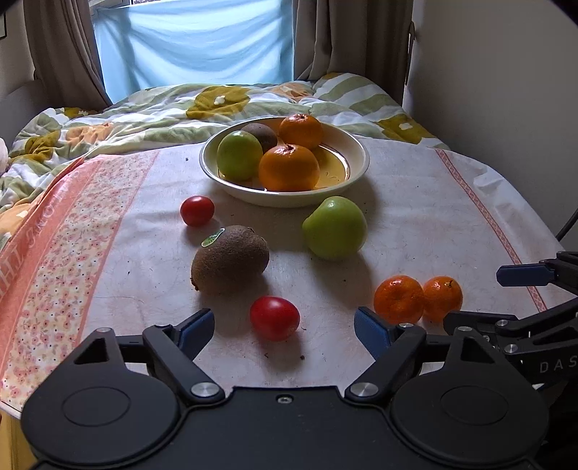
From the camera's viewpoint, the farther of the rumpled flower-print duvet @ 145,112 and the surface at 140,269 is the rumpled flower-print duvet @ 145,112.
The estimated depth of the surface at 264,206 from the camera is 11.1 in.
The direct distance between the rumpled flower-print duvet @ 145,112 and the surface at 140,269 works out to 41.3 in.
